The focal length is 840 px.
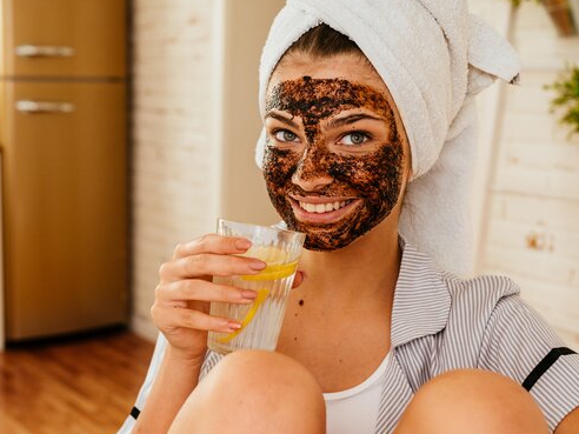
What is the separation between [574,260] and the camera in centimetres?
252

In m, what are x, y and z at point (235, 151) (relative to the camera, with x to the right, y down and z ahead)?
(-0.23, -0.28, 3.59)

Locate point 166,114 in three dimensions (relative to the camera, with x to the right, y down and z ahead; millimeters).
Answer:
(-566, -471, 3830)

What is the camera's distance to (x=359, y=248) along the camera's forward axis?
4.02 ft

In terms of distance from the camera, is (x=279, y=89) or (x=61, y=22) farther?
(x=61, y=22)

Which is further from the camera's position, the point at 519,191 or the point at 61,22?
the point at 61,22

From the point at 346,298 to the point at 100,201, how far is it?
283 cm

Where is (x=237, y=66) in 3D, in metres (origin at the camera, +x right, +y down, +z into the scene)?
(-0.22, -0.64, 3.52)

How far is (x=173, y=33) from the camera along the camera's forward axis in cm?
373

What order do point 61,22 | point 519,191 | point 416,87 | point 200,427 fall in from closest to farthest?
point 200,427, point 416,87, point 519,191, point 61,22

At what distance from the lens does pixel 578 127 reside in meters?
2.26

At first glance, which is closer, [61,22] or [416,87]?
[416,87]

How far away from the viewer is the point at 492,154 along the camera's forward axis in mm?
2559

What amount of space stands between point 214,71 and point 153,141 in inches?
23.0

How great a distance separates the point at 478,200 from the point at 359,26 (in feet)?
5.32

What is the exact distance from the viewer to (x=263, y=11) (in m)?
3.60

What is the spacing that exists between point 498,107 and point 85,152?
2.00 m

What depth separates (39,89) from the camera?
360 centimetres

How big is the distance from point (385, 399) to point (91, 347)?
2.93m

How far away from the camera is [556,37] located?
8.18ft

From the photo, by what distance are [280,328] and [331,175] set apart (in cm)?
22

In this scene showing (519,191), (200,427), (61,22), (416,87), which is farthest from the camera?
(61,22)

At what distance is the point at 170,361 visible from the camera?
1.11 m
